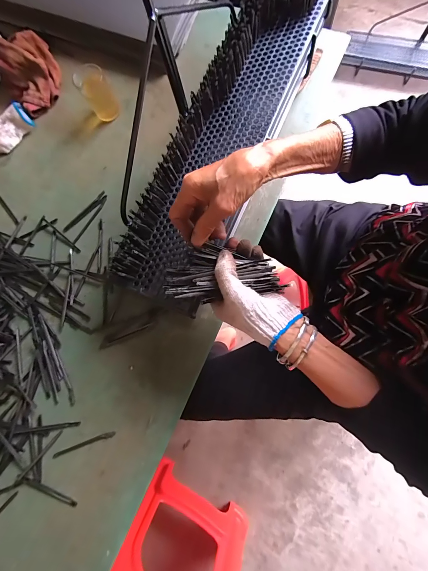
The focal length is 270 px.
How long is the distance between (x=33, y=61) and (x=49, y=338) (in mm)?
563

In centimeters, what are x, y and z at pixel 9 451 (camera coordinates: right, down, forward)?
(-32.8, 26.5, 46.8)

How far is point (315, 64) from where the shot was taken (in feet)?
1.662

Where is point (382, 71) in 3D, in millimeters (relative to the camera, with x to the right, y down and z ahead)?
(746, -951, 1104)

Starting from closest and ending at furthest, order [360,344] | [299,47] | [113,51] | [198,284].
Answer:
[198,284] → [360,344] → [299,47] → [113,51]

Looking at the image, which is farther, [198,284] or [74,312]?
[74,312]

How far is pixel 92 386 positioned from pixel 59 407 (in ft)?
0.207

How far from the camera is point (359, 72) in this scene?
3.692 ft

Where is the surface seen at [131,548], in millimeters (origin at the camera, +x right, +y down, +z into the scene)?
(-194, 623, 698)

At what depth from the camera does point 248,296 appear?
31.0 cm

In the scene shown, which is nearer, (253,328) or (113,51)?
(253,328)

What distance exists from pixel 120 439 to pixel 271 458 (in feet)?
2.374

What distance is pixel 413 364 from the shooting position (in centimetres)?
26.8

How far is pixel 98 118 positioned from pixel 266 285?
0.523 metres

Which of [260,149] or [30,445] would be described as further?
[30,445]

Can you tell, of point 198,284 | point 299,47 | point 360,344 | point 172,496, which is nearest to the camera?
point 198,284

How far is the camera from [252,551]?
0.949m

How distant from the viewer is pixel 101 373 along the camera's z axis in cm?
47.8

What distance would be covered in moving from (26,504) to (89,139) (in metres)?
0.662

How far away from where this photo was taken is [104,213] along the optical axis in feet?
1.717

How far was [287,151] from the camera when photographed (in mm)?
287

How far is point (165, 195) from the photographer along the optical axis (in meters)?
0.416

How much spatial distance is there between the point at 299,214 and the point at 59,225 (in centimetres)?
47.7
